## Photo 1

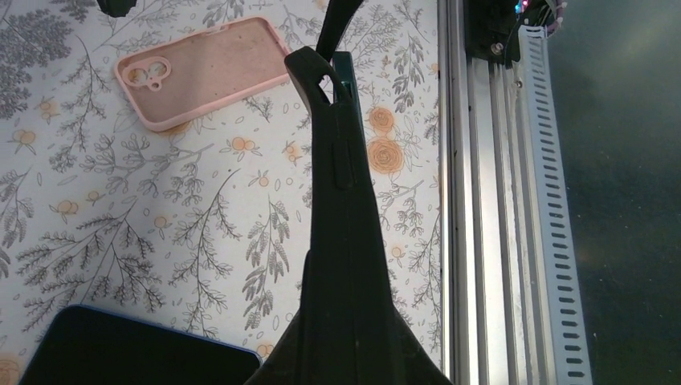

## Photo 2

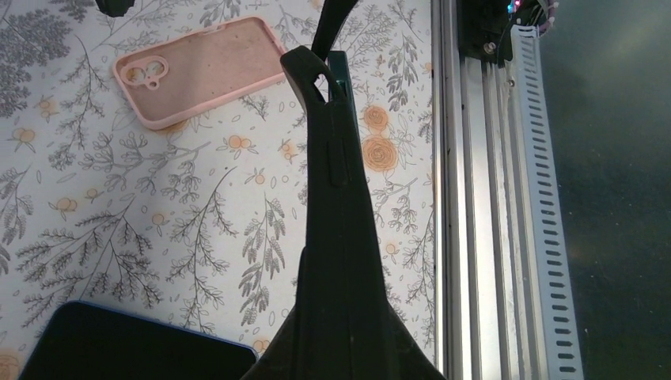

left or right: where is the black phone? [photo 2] Left.
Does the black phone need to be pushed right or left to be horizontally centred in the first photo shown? Right.
